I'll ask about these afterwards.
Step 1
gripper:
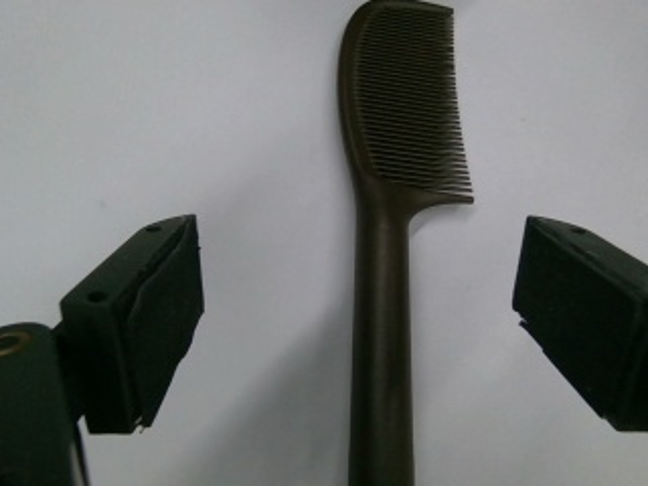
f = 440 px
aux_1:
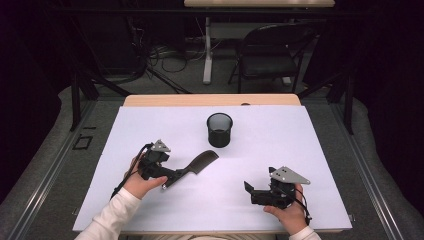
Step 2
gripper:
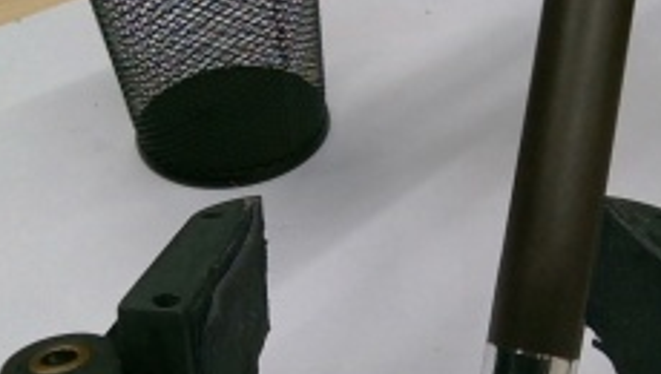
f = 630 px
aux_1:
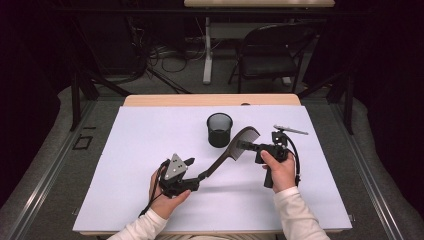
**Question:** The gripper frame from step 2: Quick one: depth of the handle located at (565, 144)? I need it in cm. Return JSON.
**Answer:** {"value_cm": 10.1}

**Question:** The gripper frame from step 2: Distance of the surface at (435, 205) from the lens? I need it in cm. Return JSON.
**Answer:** {"value_cm": 23.8}

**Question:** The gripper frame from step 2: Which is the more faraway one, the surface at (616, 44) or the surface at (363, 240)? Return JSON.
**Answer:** {"value": "surface at (363, 240)"}

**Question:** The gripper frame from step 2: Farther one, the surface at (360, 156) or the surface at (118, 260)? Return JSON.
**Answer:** {"value": "surface at (360, 156)"}

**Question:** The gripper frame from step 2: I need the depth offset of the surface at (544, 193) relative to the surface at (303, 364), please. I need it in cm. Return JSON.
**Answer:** {"value_cm": -8.9}

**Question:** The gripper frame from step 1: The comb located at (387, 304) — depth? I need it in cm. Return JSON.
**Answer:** {"value_cm": 14.2}

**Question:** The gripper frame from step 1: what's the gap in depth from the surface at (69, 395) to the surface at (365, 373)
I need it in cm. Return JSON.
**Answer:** {"value_cm": 7.0}

